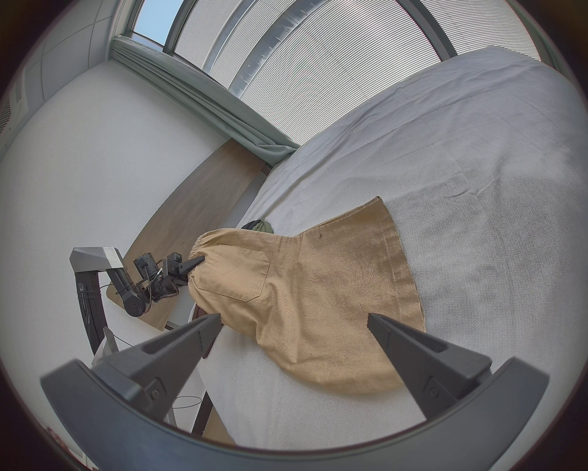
> Find the distance between the surface at 347,301 and the camera. I need it in inches. Reply in plain English.
The camera is 7.8 inches from the surface at 347,301.
> How far are the surface at 383,276 and the surface at 388,308 from each other in inches? Reply in plain English.
About 1.6 inches.
> Please tell me the depth of the surface at 383,276 as seen from the camera. I need it in inches. Reply in plain English.
Close to 7.1 inches.
> Say the depth of the surface at 398,245. I need it in inches. Reply in plain English.
7.1 inches, roughly.
> How far is the surface at 169,192 from where the picture was taken in inches? Reply in plain English.
That's 33.8 inches.
> depth of the surface at 153,176
I need it in inches. Reply in plain English.
31.7 inches or so.
> dist the surface at 153,176 to the surface at 347,301 in inches? Reply in plain English.
Close to 49.8 inches.
> Can you tell how far the surface at 388,308 is from the camera in inches? Reply in plain English.
It's roughly 6.0 inches from the lens.
